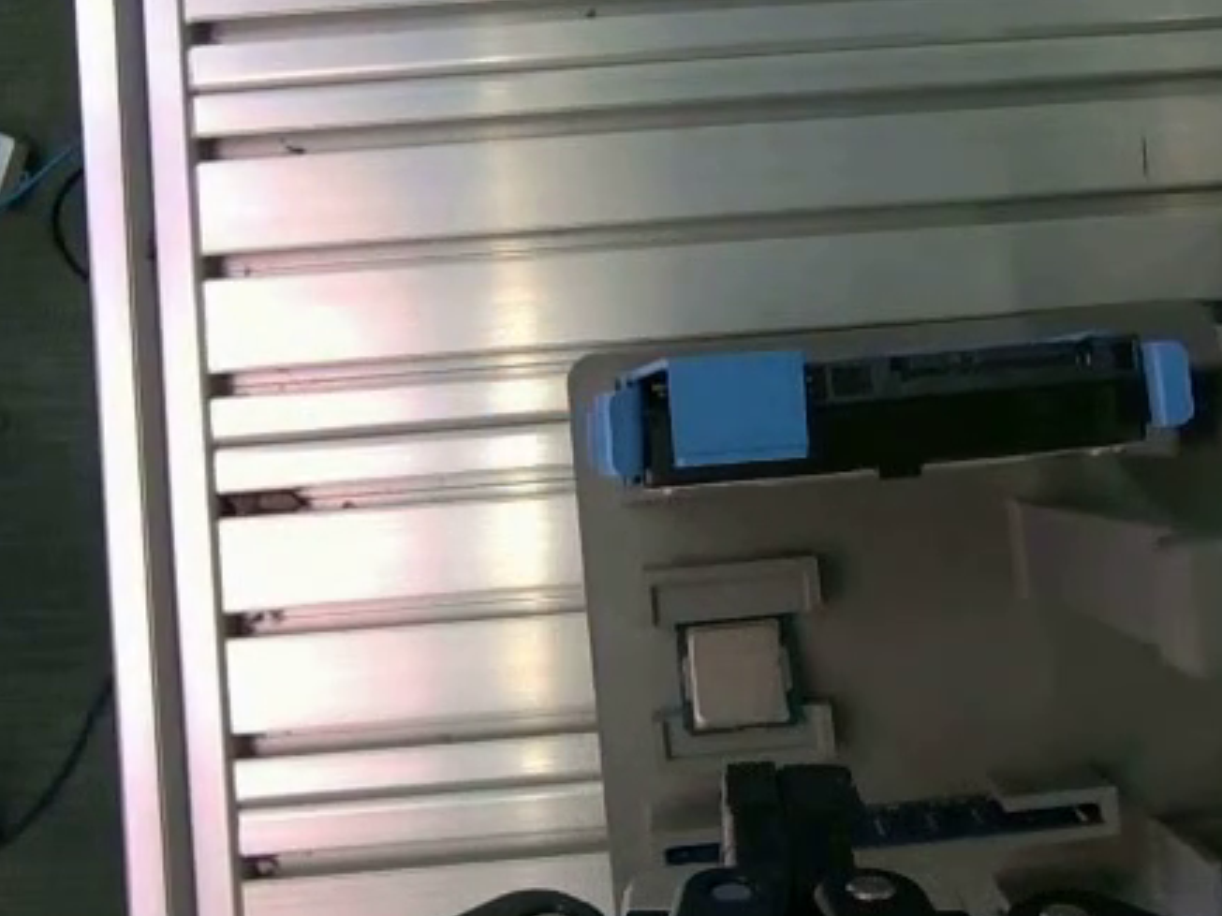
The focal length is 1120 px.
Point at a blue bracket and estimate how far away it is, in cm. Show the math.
Position in the image: (700, 420)
Edge pixels: (669, 413), (806, 404)
Size in pixels = sqrt((806 - 669)^2 + (413 - 404)^2) = 137 px
Actual size ≈ 2.6 cm
Depth = focal length * actual size / size in pixels = 1120 * 2.6 / 137 = 21.3 cm
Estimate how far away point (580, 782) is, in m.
0.369
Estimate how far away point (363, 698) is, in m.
0.368
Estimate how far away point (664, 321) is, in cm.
37.6
